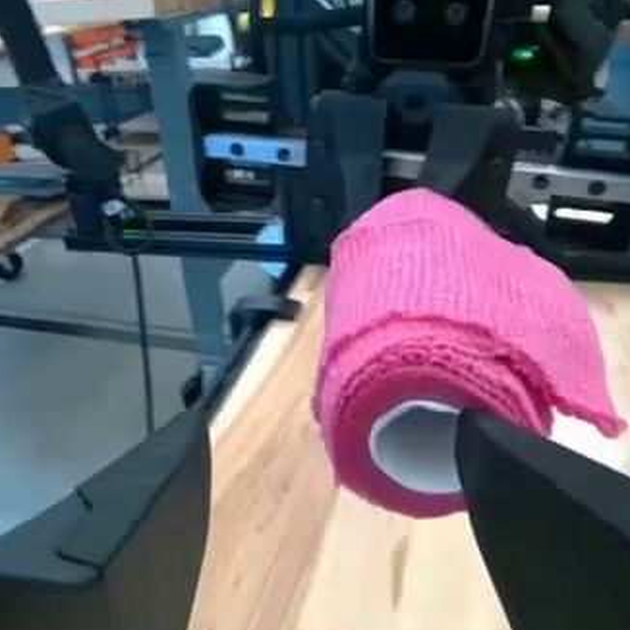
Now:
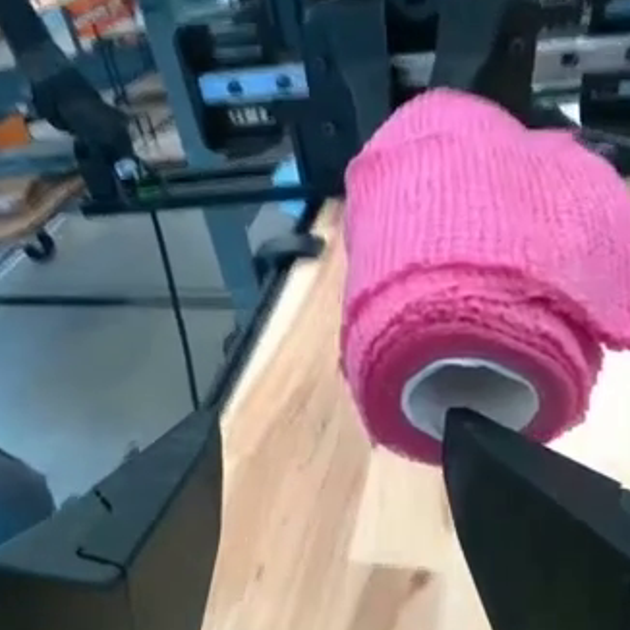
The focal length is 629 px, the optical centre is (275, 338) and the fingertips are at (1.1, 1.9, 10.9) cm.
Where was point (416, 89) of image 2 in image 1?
[404, 183]
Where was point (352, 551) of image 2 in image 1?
[302, 621]
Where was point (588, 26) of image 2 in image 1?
[560, 156]
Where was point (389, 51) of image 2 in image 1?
[384, 145]
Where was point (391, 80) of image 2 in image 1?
[382, 171]
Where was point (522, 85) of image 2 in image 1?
[498, 196]
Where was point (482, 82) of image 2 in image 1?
[463, 189]
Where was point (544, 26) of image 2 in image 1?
[522, 150]
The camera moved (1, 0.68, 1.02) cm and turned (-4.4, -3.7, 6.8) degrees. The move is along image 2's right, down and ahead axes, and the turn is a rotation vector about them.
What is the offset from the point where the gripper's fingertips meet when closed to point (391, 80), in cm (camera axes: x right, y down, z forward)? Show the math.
Same point in image 1: (382, 171)
Lens distortion: small, but there's too little parallax to triangulate reliably
Depth by eye ≈ 21.9 cm
Right of the camera = (x - centre x) * depth / focal length = (391 - 275) * 21.9 / 629 = 4.0 cm
Down from the camera = (y - centre y) * depth / focal length = (80 - 338) * 21.9 / 629 = -9.0 cm
From the fingertips = (right, down, depth) - fingertips = (4.0, -9.0, 21.9) - (1.1, 1.9, 10.9) = (2.9, -10.9, 11.0) cm
Would closing now pinch that exact spot? no
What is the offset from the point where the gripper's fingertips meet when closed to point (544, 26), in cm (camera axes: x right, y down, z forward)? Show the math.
Same point in image 1: (522, 150)
Lens distortion: too large to triangulate
Depth by eye ≈ 20.6 cm
Right of the camera ≈ 8.9 cm
Down from the camera ≈ -10.4 cm
From the fingertips = (right, down, depth) - fingertips = (8.9, -10.4, 20.6) - (1.1, 1.9, 10.9) = (7.8, -12.3, 9.7) cm
Would closing now pinch that exact spot? no
